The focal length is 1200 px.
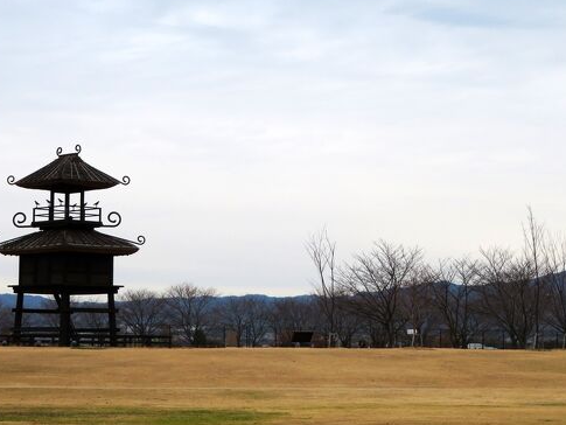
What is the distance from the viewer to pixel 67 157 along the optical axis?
209 ft

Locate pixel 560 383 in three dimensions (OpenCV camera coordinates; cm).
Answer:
(1123, 691, 4845)

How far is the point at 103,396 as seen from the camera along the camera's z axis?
39265 mm

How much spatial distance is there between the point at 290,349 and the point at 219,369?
25.2 feet

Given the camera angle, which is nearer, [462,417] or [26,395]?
[462,417]

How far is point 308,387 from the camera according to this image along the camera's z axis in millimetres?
44210

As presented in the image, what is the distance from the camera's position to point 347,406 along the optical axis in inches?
1426

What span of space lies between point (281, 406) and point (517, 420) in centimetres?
782

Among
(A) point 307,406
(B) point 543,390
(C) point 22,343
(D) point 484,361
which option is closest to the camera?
(A) point 307,406

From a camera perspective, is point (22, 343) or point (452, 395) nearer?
point (452, 395)

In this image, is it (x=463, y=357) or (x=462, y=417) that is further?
(x=463, y=357)

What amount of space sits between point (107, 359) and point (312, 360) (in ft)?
28.1

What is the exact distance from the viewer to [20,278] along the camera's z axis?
62.3 metres

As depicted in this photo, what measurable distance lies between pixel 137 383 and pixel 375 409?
1192cm

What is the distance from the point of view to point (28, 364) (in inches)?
1873

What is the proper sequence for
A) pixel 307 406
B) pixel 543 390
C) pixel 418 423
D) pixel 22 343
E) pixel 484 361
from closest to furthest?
pixel 418 423 < pixel 307 406 < pixel 543 390 < pixel 484 361 < pixel 22 343

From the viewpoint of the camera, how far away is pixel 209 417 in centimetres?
3218

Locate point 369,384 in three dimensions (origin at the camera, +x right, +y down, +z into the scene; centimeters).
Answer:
(329, 656, 4573)

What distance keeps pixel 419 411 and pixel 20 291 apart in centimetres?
3236

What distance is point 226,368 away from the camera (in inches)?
1880

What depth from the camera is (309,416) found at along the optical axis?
32.9 metres

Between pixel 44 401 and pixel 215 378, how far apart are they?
31.3 ft

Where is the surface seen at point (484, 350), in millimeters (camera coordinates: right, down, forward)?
(9671, 6624, 57394)
